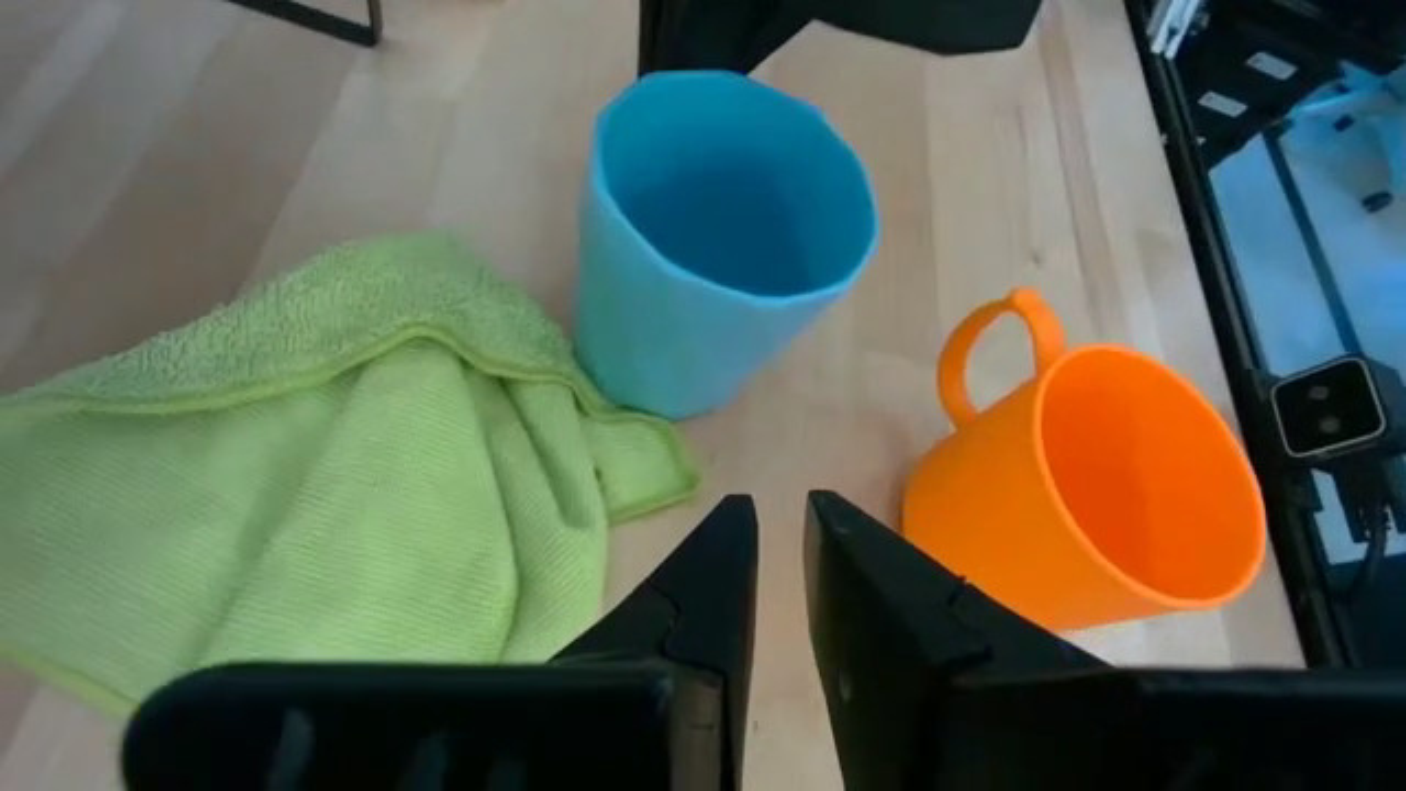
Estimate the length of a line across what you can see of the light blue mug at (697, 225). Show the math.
Actual size ≈ 10.7 cm
Opposite edges: (576, 340), (818, 112)
Size in pixels = √((818 - 576)² + (340 - 112)²) = 332 px
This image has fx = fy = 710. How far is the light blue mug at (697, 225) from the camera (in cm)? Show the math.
Distance from the camera = focal length · actual size / size in pixels = 710 · 10.7 / 332 = 22.9 cm
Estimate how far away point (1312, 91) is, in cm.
63.5
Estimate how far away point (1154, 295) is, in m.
0.403
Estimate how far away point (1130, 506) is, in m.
0.259
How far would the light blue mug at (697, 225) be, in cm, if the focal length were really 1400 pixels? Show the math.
Distance from the camera = focal length · actual size / size in pixels = 1400 · 10.7 / 332 = 45.1 cm
